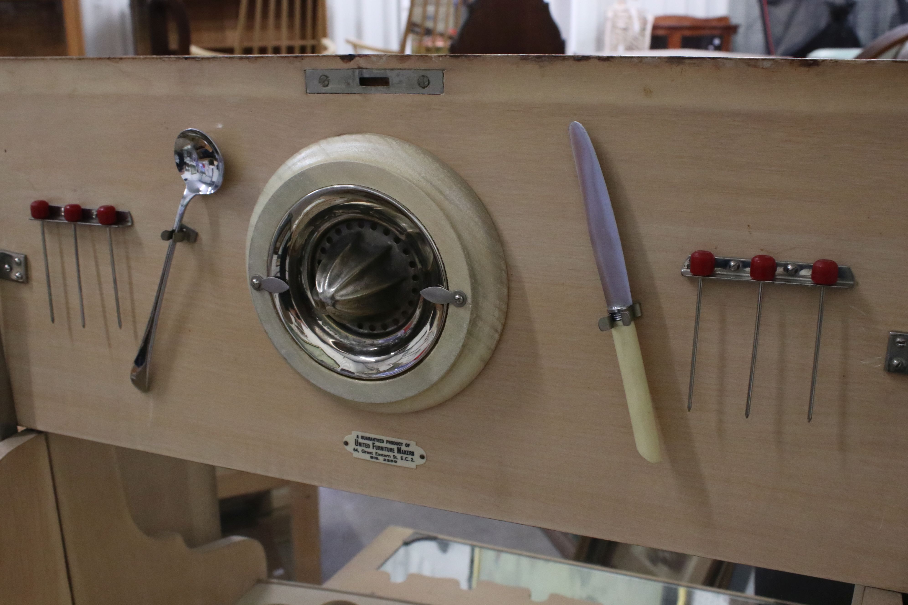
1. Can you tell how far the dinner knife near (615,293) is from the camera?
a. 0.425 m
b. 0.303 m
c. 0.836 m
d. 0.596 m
d.
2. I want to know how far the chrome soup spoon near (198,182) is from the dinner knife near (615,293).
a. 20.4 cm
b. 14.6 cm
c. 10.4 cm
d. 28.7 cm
d.
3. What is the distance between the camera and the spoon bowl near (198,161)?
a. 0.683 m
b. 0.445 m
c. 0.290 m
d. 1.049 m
a.
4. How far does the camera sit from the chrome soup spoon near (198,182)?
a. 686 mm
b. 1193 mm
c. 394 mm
a.
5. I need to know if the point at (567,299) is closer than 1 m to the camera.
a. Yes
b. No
a.
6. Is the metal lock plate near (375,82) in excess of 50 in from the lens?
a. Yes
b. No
b.
